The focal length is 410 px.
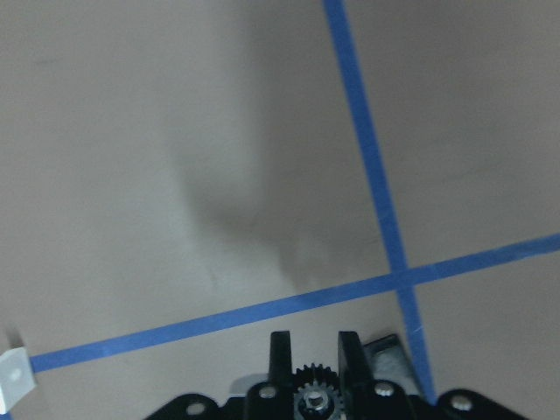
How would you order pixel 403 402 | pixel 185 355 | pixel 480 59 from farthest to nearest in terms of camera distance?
pixel 185 355 → pixel 480 59 → pixel 403 402

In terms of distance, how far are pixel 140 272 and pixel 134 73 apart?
0.104 meters

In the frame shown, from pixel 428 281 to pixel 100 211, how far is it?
0.182 m

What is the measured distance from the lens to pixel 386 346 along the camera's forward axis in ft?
0.737

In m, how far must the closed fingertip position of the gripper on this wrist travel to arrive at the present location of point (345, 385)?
0.026

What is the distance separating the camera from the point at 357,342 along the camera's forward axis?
147 mm

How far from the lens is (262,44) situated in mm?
201

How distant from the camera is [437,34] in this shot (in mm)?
203

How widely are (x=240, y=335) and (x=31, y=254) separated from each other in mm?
120

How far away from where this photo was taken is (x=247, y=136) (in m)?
0.209

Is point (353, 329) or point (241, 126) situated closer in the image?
point (241, 126)

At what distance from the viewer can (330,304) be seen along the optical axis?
8.93 inches

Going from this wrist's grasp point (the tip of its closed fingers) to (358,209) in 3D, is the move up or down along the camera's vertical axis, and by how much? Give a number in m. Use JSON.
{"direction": "up", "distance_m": 0.059}

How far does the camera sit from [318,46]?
202 mm

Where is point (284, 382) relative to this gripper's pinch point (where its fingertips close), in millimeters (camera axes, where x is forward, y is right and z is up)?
(-40, -12, 7)

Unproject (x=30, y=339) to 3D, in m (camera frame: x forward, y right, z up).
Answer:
(0.224, -0.140, -0.071)

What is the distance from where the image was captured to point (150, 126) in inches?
8.13

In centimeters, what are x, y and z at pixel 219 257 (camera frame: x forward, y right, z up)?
(22.0, -3.4, -2.5)

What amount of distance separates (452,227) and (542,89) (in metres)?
0.084

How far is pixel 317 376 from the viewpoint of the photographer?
0.151 meters

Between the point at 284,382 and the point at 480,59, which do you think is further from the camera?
the point at 480,59

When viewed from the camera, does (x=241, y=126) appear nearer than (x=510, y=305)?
Yes

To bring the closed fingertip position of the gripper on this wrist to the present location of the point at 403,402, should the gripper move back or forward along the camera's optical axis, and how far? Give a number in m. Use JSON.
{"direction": "back", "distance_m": 0.052}

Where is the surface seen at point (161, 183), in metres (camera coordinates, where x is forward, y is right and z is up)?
(0.212, -0.063, 0.015)

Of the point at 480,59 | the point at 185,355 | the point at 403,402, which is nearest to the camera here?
the point at 403,402

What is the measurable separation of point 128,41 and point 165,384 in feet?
0.609
